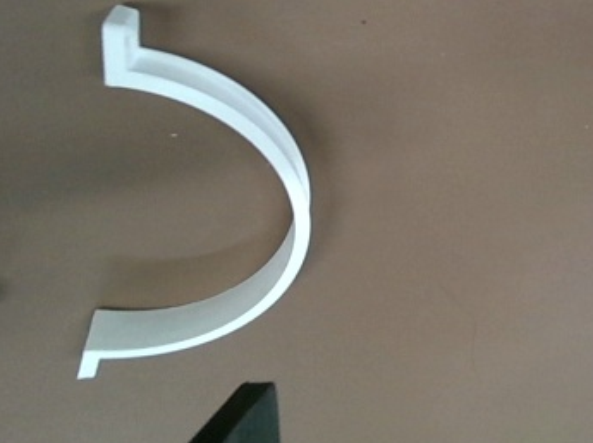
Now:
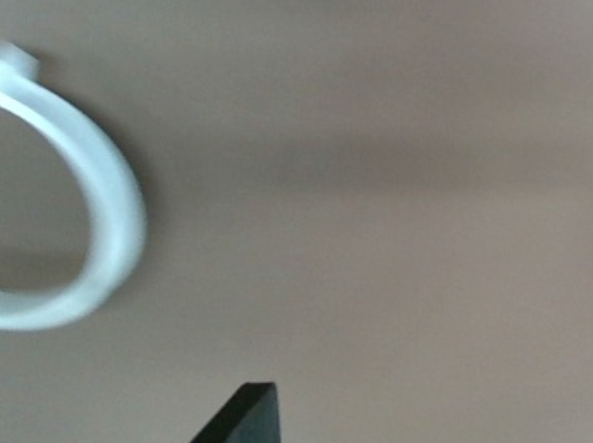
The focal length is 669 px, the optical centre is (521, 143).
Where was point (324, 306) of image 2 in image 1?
[527, 226]
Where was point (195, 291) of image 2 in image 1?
[380, 249]
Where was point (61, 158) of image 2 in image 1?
[195, 138]
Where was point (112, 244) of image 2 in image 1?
[299, 225]
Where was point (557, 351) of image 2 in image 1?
out of view
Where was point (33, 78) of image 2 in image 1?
[142, 40]
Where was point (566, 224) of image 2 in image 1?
out of view
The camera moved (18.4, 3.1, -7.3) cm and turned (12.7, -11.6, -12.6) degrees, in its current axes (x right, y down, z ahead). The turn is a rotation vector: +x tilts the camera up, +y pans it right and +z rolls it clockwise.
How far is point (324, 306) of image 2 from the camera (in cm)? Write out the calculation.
Match in image 1: (527, 226)
Lens distortion: small
With the camera's turn undone = (527, 226) rotated by (-12.7, 11.6, 12.6) degrees = (631, 401)
Shift in x = 631 - 324 = 307 px
Pixels from centre = 631 - 521 = 110 px
Depth = (focal length * move right - pixels from centre * move ahead) / shift = (669 * 18.4 - 110 * (-7.3)) / 307 = (12309.6 - (-803)) / 307 = 13112.6 / 307 = 42.7 cm
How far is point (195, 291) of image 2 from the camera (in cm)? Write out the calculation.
Match in image 1: (380, 249)
Lens distortion: small
With the camera's turn undone = (380, 249) rotated by (-12.7, 11.6, 12.6) degrees = (476, 383)
Shift in x = 476 - 195 = 281 px
Pixels from centre = 476 - 521 = -45 px
Depth = (focal length * move right - pixels from centre * move ahead) / shift = (669 * 18.4 - (-45) * (-7.3)) / 281 = (12309.6 - 328.5) / 281 = 11981.1 / 281 = 42.6 cm
